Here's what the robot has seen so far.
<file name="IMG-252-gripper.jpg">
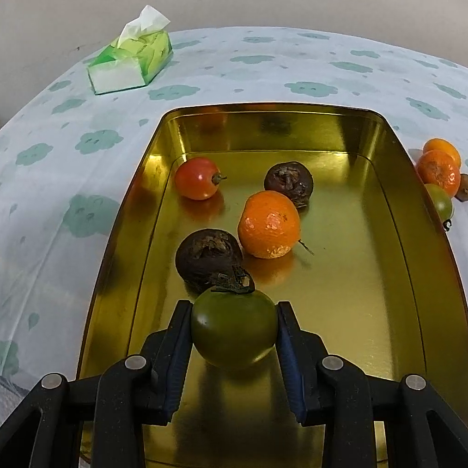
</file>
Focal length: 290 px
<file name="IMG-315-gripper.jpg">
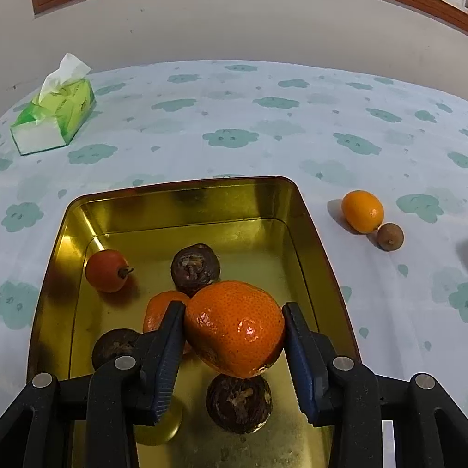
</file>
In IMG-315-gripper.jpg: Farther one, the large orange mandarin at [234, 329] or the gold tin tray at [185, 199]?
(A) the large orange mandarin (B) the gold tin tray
B

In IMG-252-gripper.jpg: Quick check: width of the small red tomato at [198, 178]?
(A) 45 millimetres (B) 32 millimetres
B

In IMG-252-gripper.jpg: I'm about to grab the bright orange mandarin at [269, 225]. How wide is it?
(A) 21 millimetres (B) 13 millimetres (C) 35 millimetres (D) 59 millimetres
C

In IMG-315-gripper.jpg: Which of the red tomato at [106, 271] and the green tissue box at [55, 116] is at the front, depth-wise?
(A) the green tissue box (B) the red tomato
B

